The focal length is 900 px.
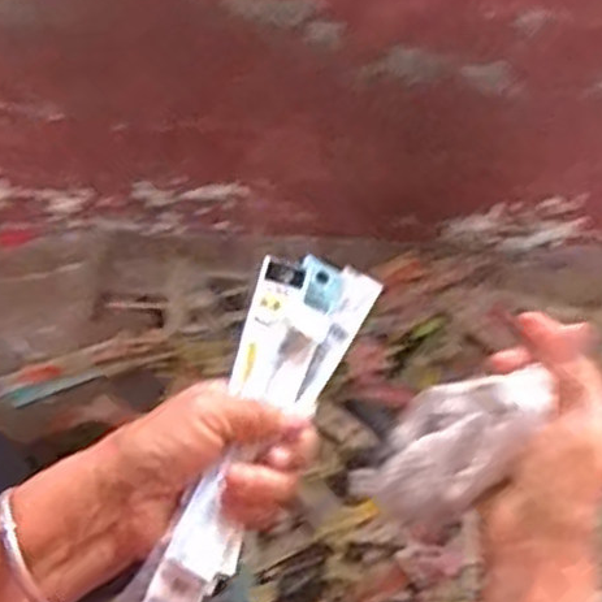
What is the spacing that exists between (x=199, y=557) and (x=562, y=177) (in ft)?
2.649

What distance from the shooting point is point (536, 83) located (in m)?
0.991

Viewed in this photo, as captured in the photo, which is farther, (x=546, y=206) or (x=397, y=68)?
(x=546, y=206)

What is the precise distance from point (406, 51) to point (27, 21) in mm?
421

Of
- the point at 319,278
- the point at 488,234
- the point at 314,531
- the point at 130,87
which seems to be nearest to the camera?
the point at 319,278

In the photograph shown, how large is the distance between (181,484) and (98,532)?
0.136 ft

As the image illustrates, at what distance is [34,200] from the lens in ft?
3.942

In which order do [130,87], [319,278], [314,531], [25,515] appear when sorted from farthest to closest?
[130,87] > [314,531] > [319,278] > [25,515]

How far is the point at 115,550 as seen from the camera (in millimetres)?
416

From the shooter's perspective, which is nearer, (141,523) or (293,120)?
(141,523)

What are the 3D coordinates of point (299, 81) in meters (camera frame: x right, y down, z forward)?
(-0.002, -0.253, 1.020)

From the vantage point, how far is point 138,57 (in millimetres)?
1015

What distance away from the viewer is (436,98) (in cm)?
102.5

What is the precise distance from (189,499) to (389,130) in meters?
0.727

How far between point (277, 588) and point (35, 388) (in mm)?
394

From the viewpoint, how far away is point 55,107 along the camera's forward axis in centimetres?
107.8

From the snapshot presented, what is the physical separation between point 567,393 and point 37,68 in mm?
812

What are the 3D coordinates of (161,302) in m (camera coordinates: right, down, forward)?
(-0.176, 0.001, 1.149)

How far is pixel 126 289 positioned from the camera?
1155 millimetres

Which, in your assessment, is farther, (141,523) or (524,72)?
(524,72)

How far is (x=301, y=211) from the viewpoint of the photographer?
118.2cm

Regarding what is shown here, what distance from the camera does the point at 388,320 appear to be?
1102mm

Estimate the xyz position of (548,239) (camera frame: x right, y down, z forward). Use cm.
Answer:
(32.3, -8.0, 116.1)
